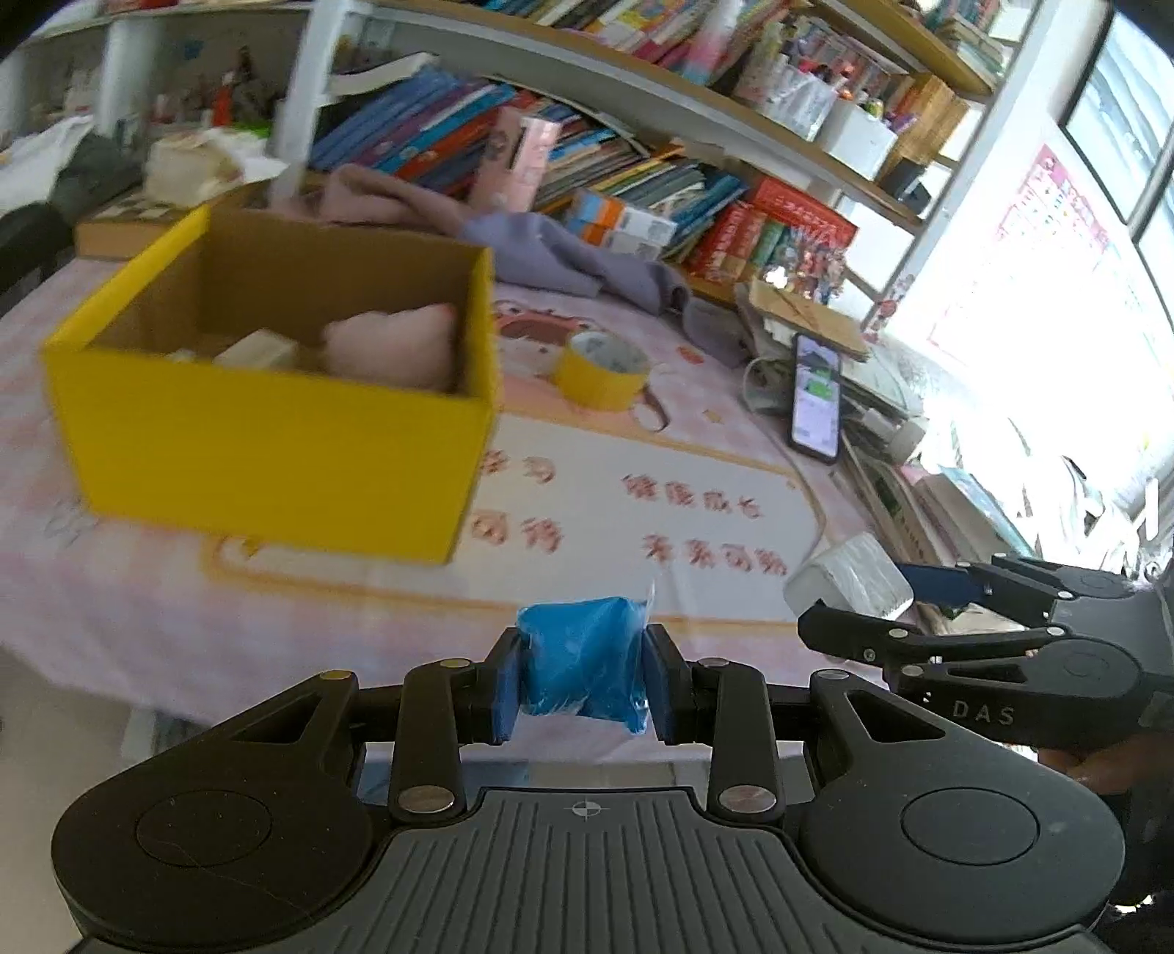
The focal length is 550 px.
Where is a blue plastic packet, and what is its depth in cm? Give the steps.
Pixel: (580, 657)
Edges: (582, 602), (582, 715)
Size in the image = 715 − 602 = 113 px
True size ≈ 2.9 cm
Depth = focal length × true size / size in the image = 550 × 2.9 / 113 = 14.1 cm
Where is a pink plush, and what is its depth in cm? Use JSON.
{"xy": [405, 349], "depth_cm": 33.6}
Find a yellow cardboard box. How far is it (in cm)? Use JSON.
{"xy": [303, 459], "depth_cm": 23.2}
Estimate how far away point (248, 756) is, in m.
0.061
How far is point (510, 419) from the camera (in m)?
0.430
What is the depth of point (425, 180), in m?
0.653
